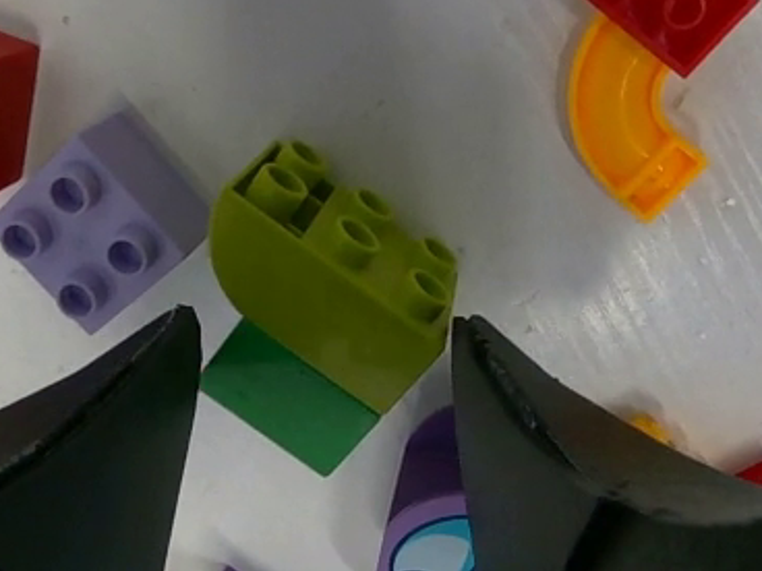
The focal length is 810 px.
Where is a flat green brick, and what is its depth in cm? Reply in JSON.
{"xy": [286, 398], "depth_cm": 14.8}
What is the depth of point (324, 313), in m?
0.14
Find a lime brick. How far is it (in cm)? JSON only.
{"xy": [334, 263], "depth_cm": 13.8}
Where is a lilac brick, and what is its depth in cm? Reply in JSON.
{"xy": [100, 222], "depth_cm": 15.8}
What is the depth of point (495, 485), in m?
0.11
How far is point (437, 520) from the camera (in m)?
0.15
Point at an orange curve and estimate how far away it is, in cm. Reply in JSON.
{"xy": [618, 118], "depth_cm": 14.4}
